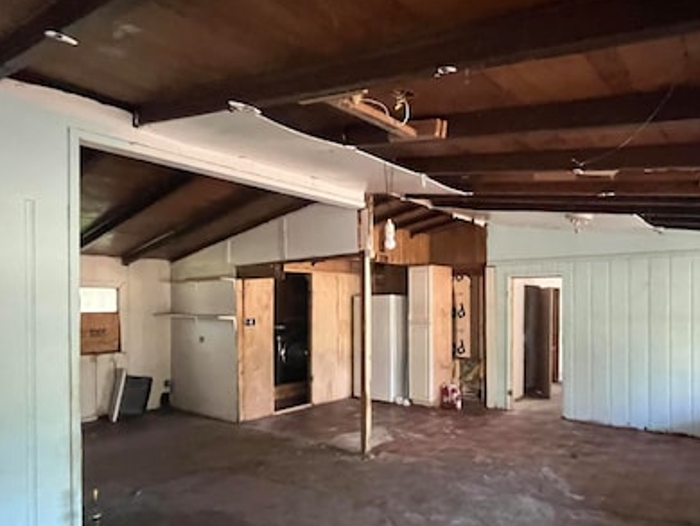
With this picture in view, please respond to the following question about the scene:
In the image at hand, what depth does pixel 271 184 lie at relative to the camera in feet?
13.8

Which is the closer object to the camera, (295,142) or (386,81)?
(386,81)

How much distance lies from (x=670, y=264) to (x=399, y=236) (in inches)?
137

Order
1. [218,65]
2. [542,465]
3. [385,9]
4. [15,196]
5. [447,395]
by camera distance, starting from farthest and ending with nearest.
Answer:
[447,395]
[542,465]
[15,196]
[218,65]
[385,9]

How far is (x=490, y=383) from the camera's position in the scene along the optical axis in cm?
718

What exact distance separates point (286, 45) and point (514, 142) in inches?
58.6

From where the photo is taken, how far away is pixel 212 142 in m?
3.47

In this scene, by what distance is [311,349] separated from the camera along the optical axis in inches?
304

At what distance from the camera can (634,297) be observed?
19.5ft

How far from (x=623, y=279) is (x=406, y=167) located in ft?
12.4

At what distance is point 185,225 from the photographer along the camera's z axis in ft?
21.0

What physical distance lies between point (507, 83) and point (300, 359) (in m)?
6.21

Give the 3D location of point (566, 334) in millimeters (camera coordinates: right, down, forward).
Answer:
(2777, 928, 6451)

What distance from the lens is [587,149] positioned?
2.83 m

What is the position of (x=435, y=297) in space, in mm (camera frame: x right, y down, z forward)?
(1271, 519, 7592)

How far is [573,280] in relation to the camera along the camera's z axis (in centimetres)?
645

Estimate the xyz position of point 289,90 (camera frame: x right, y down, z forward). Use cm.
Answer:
(-24, -72, 230)

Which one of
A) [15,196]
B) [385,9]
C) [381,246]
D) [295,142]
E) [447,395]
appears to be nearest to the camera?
[385,9]

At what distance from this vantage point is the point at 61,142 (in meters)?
2.94

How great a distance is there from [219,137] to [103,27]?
125cm

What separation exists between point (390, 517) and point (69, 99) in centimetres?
323

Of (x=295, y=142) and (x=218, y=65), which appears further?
(x=295, y=142)

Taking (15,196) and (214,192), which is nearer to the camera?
(15,196)
